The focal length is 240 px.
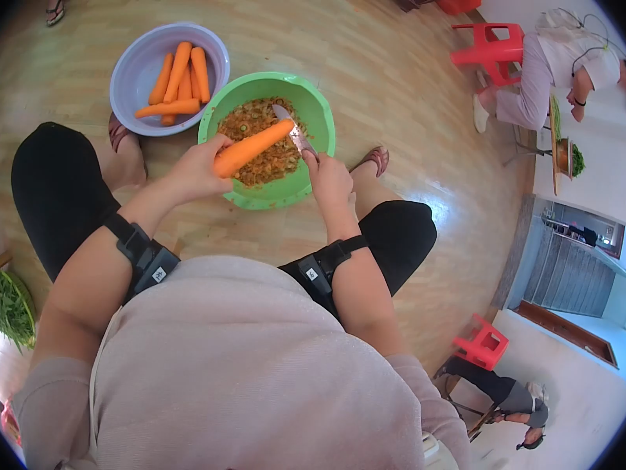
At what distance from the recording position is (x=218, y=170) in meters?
0.306

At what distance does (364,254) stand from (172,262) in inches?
10.62

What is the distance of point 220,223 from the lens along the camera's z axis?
649mm

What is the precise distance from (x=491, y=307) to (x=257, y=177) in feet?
8.292

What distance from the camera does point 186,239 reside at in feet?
1.993

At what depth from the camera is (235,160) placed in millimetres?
326

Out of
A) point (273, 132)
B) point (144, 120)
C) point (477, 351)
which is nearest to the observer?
point (273, 132)

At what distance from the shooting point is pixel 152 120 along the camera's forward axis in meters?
0.459

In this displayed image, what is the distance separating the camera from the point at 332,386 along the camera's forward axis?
15.7cm

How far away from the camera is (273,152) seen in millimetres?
639

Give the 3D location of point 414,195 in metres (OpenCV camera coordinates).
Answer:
(0.437, -0.171, 0.968)

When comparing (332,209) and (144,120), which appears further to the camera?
(144,120)

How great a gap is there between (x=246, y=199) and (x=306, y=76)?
455mm

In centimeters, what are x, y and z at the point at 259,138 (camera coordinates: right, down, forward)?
(-8.2, -14.9, 34.5)

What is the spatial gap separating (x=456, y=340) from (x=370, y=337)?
1974 millimetres

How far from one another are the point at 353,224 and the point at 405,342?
1.275 m

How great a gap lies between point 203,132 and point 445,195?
1.085 meters

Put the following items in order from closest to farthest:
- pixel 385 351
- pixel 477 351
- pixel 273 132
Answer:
pixel 385 351 → pixel 273 132 → pixel 477 351

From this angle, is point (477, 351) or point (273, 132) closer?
point (273, 132)

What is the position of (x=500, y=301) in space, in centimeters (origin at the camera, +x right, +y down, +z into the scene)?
(200.9, 71.8, 191.9)

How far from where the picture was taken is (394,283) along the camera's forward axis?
15.64 inches

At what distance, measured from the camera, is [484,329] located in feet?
5.525

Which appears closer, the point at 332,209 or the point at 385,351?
the point at 385,351
